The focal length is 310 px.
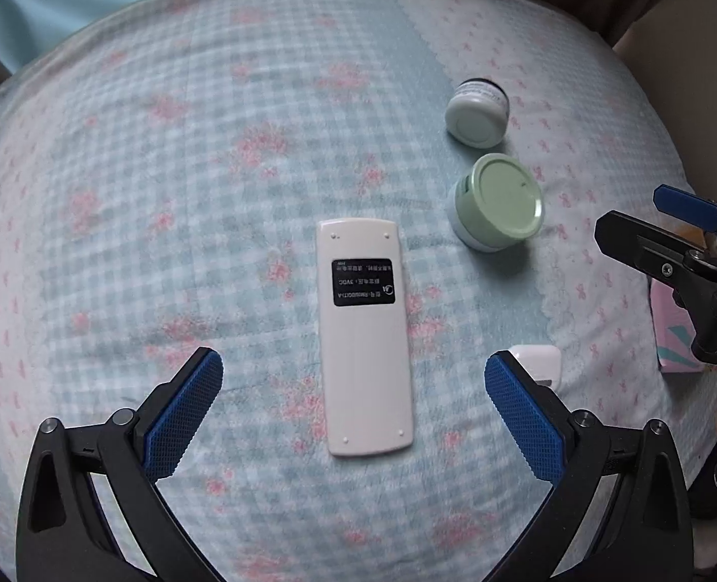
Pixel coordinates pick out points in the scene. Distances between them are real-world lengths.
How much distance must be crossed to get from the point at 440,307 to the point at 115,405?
0.26m

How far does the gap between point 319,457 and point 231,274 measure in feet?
0.45

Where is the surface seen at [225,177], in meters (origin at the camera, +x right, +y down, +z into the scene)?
(-0.100, -0.083, 0.207)

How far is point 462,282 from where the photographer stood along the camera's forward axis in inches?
8.84

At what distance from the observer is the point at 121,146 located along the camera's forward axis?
0.20 metres

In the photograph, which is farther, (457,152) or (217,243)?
(457,152)

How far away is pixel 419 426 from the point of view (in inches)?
8.01

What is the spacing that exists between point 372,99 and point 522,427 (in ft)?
0.87

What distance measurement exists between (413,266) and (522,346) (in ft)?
0.35

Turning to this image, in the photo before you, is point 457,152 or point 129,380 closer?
point 129,380

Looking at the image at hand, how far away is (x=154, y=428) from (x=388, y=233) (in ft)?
0.58

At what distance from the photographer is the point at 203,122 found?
211mm

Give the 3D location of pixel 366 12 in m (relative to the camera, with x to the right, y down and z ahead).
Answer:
(0.011, -0.326, 0.260)

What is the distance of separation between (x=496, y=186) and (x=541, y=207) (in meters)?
0.04

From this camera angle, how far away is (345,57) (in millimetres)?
242

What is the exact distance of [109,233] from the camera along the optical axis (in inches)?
7.32

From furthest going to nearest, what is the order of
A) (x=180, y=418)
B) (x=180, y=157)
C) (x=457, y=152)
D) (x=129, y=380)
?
1. (x=457, y=152)
2. (x=180, y=157)
3. (x=129, y=380)
4. (x=180, y=418)

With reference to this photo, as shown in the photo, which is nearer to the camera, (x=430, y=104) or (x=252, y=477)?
(x=252, y=477)

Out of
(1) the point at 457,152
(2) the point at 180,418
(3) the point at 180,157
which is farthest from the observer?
(1) the point at 457,152

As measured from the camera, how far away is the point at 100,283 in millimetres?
180

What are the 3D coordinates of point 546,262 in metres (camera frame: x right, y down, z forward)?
(0.167, -0.022, 0.242)

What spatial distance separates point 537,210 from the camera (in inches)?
8.04

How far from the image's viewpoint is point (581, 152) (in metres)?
0.27
